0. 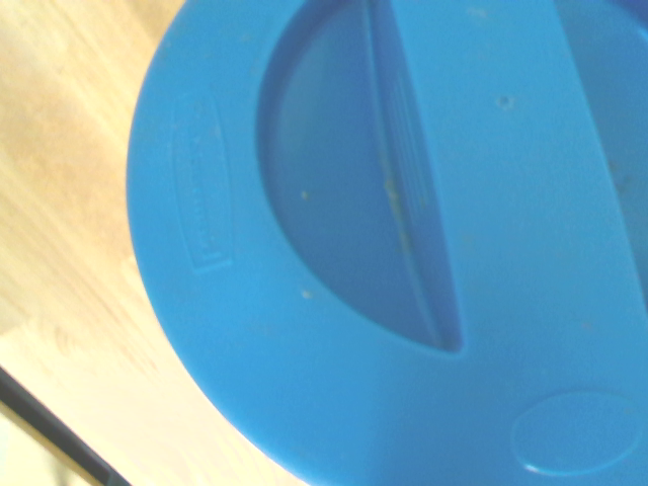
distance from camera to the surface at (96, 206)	33.9 centimeters.
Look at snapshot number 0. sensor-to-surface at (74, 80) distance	31.5 centimeters.
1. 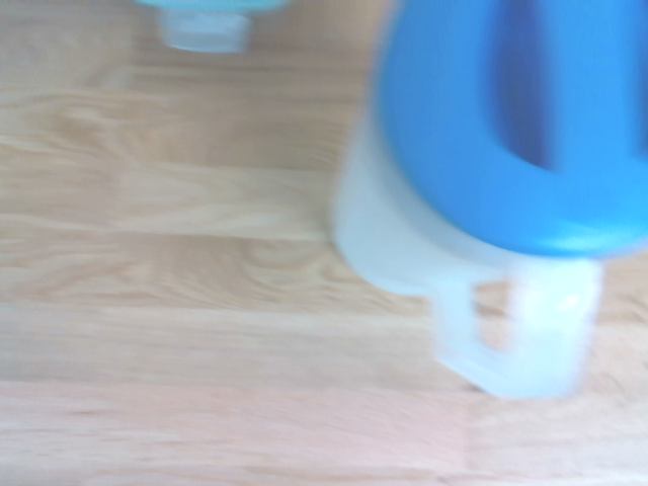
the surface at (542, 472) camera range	42.3 centimeters.
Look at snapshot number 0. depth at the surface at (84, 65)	31.4 centimeters.
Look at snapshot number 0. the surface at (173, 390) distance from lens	39.1 centimeters.
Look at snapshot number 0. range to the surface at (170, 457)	40.9 centimeters.
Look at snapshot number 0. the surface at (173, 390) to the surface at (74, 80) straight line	19.5 centimeters.
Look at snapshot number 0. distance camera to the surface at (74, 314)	36.3 centimeters.
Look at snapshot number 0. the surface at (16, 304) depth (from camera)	35.9 centimeters.
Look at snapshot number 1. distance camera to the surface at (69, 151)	42.8 centimeters.
